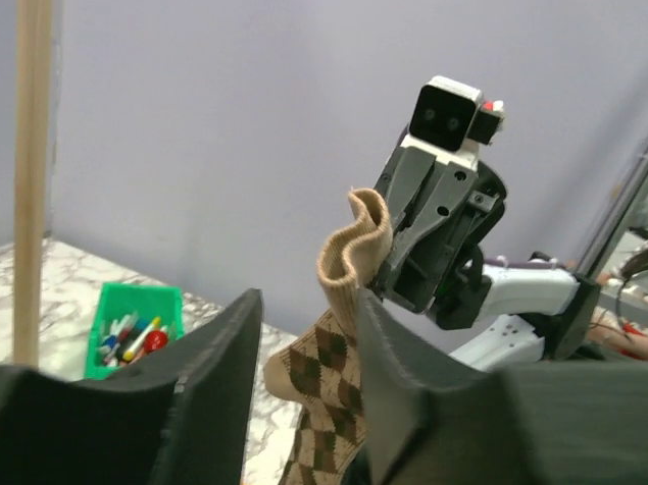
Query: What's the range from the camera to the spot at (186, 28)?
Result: 71.4 cm
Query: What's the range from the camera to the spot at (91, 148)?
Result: 82.1 cm
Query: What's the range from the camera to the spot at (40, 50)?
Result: 35.6 cm
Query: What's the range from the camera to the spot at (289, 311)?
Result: 84.7 cm
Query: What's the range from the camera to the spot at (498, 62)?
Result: 63.9 cm
